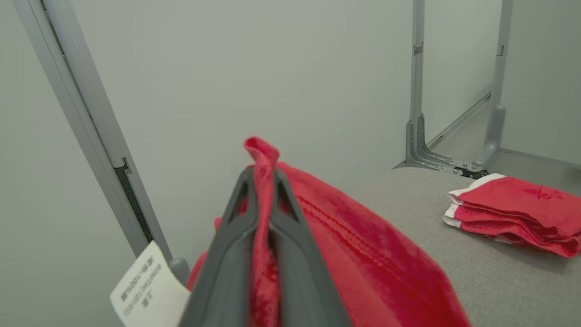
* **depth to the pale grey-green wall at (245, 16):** 586 millimeters
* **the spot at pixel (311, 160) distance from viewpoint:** 834 millimeters
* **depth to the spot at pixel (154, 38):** 488 millimeters
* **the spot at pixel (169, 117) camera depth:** 544 millimeters
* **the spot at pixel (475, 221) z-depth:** 406 millimeters
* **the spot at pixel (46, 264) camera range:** 471 millimeters
